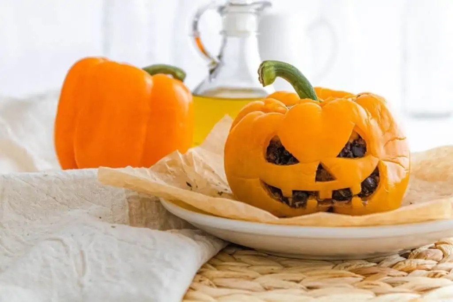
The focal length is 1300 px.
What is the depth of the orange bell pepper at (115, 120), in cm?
94.2
